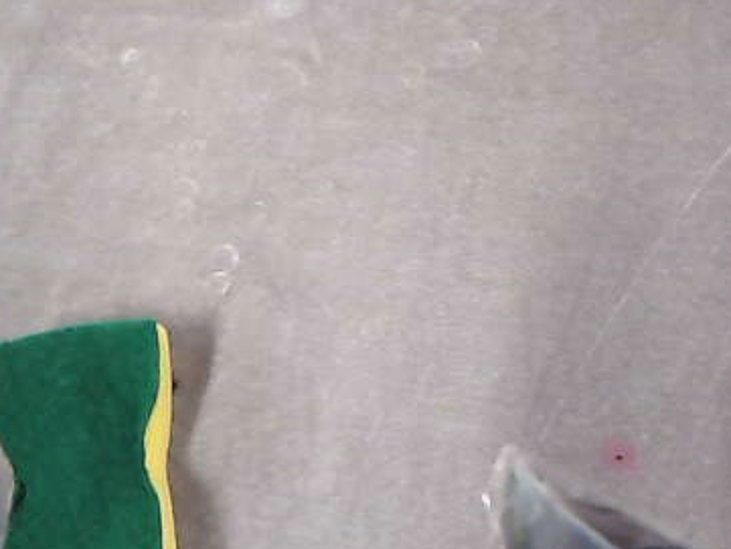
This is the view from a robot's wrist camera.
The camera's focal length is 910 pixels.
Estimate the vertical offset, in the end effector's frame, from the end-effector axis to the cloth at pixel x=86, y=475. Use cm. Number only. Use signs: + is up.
-9.2
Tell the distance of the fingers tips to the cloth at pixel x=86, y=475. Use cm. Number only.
18.2
